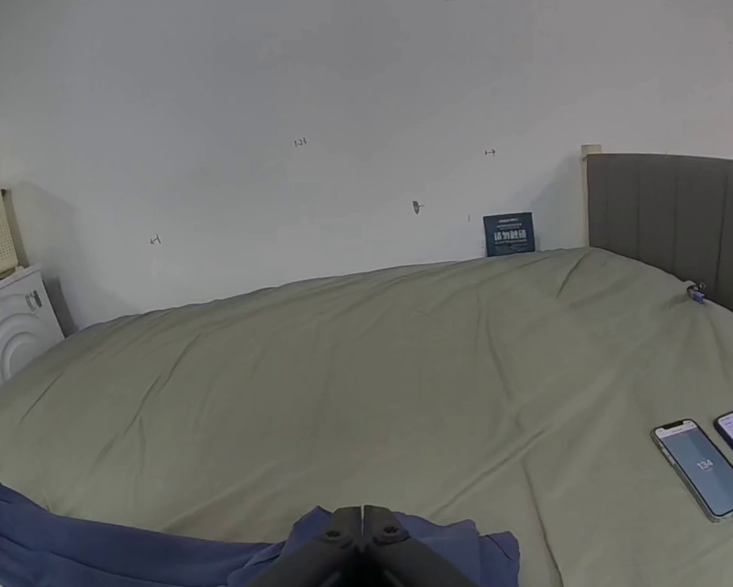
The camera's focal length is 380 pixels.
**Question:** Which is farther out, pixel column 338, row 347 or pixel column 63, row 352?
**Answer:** pixel column 63, row 352

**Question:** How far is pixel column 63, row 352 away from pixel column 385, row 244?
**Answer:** around 119.2 cm

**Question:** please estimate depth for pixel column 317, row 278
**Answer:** around 122.7 cm

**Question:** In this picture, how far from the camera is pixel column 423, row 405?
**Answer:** around 48.1 cm

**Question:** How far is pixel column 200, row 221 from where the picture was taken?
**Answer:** around 128.7 cm

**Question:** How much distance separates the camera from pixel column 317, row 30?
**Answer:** around 107.2 cm

